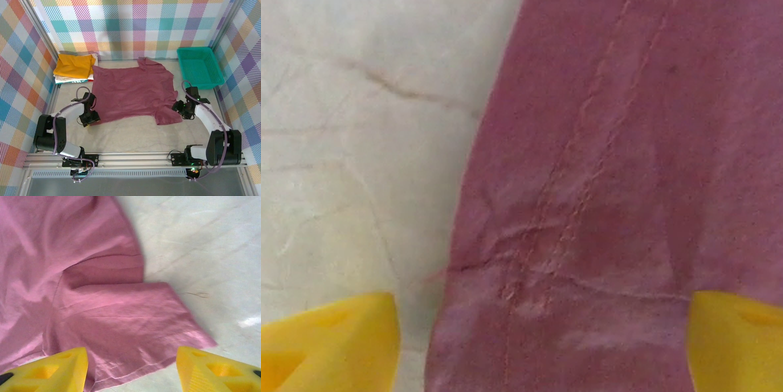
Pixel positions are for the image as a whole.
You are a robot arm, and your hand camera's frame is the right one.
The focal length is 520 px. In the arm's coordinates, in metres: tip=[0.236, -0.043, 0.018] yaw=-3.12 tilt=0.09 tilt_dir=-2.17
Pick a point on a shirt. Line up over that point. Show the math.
Shirt: at (758, 68)
Going straight down, the gripper lands at: (541, 305)
Offset right in the picture ≈ 0.033 m
Offset up in the picture ≈ 0.045 m
Picture right, in the arm's axes = (cos(yaw), sin(yaw)) = (cos(-3.12), sin(-3.12)) = (-1.000, -0.022)
Picture up, in the arm's axes = (-sin(yaw), cos(yaw)) = (0.022, -1.000)
Move = offset right × picture right + offset up × picture up = 0.033 × (-1.000, -0.022) + 0.045 × (0.022, -1.000) = (-0.032, -0.046) m
Goal = tip + move = (0.236, -0.043) + (-0.032, -0.046) = (0.204, -0.089) m
Distance to move = √((-0.032)² + (-0.046)²) = 0.056 m
Lined up already (within 0.02 m)? 0.056 ≥ 0.02, so no
